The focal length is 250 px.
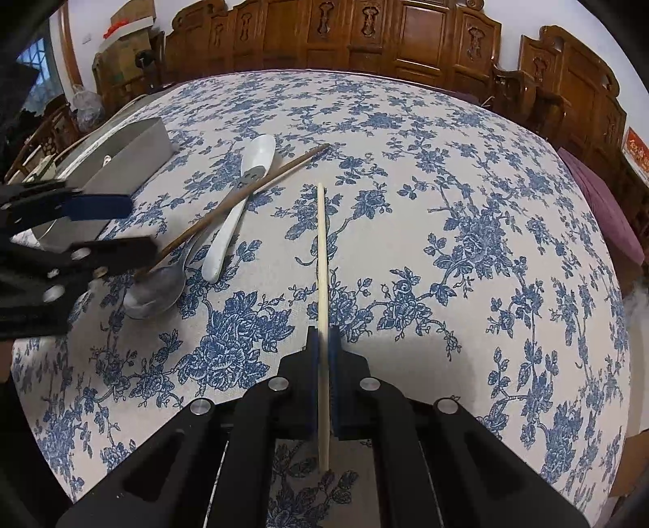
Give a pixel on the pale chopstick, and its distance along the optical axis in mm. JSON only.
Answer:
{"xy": [322, 284], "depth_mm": 145}

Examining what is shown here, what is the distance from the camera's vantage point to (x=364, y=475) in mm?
90

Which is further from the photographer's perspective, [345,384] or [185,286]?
[185,286]

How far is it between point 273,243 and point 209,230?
5.6cm

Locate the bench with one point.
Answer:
(517, 93)

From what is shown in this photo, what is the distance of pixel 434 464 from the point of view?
5.4 centimetres

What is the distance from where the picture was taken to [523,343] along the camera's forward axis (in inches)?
4.74

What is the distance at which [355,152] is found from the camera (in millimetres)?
228

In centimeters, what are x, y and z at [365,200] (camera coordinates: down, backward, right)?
(-5.7, -18.7, 3.3)

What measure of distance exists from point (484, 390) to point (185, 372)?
6.70 inches

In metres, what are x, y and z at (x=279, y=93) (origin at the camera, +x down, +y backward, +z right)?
(-0.322, -0.358, -0.078)

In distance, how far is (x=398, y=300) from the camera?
0.464ft

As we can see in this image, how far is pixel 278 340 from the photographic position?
13.0 centimetres

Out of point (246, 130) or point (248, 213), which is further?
point (246, 130)

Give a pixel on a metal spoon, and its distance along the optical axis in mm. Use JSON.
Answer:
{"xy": [156, 291], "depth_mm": 136}

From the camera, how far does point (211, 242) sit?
16.8cm

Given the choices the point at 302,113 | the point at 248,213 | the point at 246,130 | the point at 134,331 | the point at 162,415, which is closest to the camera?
the point at 162,415

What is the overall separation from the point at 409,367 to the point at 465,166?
225 millimetres

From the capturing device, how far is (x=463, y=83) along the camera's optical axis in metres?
0.713

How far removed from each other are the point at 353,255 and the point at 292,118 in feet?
0.776
